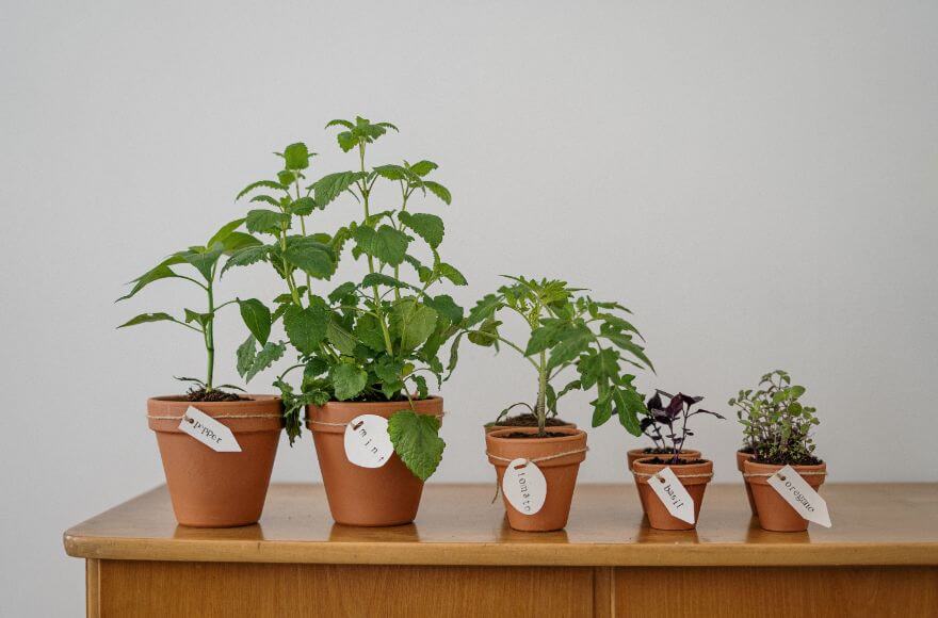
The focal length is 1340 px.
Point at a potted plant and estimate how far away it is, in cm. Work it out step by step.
Pixel: (359, 322)
Edges: (337, 120), (382, 523)
Apparent span = sqrt((382 - 337)^2 + (523 - 120)^2) = 406 px
Actual span: about 43.6 cm
Depth = focal length * actual span / apparent span = 1340 * 43.6 / 406 = 143.9 cm
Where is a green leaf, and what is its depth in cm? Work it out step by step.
Pixel: (417, 441)
Edges: (401, 410), (432, 473)
Apparent span = sqrt((432 - 401)^2 + (473 - 410)^2) = 70 px
Actual span: about 7.2 cm
Depth = focal length * actual span / apparent span = 1340 * 7.2 / 70 = 137.8 cm
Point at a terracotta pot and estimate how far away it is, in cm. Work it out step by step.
Pixel: (213, 470)
Edges: (212, 526), (223, 402)
Apparent span = sqrt((223 - 212)^2 + (526 - 402)^2) = 124 px
Actual span: about 13.3 cm
Depth = focal length * actual span / apparent span = 1340 * 13.3 / 124 = 143.7 cm
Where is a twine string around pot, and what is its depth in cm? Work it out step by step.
Pixel: (345, 424)
Edges: (307, 421), (445, 413)
Apparent span = sqrt((445 - 307)^2 + (421 - 413)^2) = 138 px
Actual span: about 14.8 cm
Depth = focal length * actual span / apparent span = 1340 * 14.8 / 138 = 143.7 cm
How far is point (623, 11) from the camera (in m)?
1.80
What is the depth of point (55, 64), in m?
1.82
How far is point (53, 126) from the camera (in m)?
1.82
